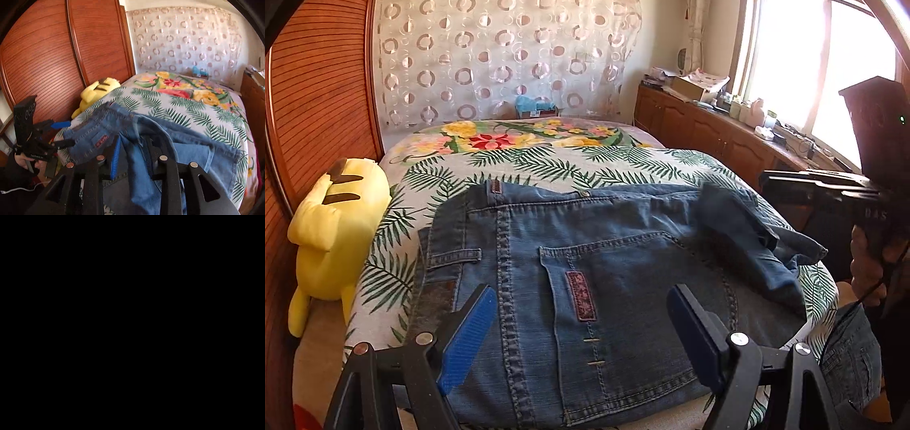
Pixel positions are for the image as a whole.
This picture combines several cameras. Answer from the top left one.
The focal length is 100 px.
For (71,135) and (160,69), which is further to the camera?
(160,69)

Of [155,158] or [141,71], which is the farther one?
[141,71]

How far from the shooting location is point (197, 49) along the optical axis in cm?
129.7

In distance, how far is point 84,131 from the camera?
295 millimetres

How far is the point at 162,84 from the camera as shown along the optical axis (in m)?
1.10

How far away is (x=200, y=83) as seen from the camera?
102.2 centimetres

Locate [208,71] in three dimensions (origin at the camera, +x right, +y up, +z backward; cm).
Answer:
(140.1, 77.0, -139.2)

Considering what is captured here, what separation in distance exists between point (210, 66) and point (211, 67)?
0.03 m

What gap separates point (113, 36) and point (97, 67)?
45.9cm

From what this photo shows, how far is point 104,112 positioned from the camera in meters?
0.34

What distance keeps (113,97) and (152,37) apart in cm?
185.4

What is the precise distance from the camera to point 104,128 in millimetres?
294

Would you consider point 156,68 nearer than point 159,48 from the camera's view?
No

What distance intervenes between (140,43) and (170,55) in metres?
0.68

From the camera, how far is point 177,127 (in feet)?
0.87

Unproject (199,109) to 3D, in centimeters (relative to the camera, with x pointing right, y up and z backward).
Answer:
(25.5, 1.3, -32.7)

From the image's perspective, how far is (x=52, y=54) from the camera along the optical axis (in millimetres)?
528
